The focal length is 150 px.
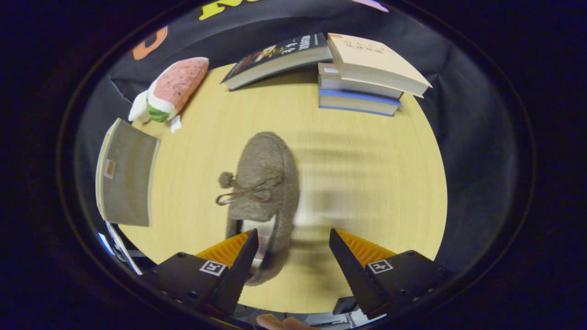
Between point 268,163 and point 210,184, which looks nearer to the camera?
point 268,163

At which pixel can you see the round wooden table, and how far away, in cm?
(367,183), 20.3 cm

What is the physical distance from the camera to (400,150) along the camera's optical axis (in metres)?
0.220

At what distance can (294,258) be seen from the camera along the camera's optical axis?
0.175 m

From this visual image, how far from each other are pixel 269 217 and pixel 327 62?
30.8 centimetres

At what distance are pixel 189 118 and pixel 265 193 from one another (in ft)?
1.103

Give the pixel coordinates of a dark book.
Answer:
(279,57)

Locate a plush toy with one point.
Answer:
[172,89]

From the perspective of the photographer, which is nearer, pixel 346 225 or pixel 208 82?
pixel 346 225

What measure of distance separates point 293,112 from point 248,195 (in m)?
0.193

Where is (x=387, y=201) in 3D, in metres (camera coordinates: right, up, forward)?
(0.136, -0.059, 0.189)

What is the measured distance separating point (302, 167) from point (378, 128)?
0.553ft

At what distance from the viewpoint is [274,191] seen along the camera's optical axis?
0.159m

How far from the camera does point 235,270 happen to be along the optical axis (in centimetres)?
6.6

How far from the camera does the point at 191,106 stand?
0.996 feet

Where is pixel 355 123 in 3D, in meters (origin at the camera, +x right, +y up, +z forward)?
(0.106, 0.094, 0.246)

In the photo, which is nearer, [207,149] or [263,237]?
[263,237]

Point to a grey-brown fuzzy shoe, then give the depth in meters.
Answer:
[263, 183], 0.159 meters

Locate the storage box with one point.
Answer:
(126, 181)

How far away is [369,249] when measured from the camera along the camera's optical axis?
0.090m

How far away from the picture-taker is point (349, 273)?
2.89 inches

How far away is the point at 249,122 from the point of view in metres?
0.261
